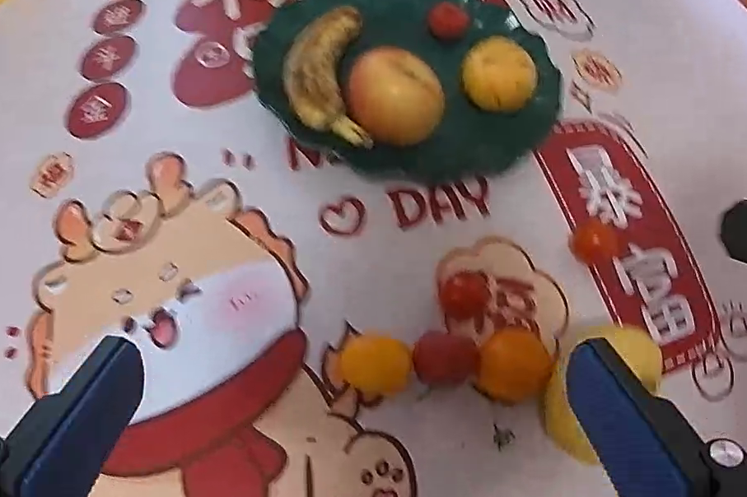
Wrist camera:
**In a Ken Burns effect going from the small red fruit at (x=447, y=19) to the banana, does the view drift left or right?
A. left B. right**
A

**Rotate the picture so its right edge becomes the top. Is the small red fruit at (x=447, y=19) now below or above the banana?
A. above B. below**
A

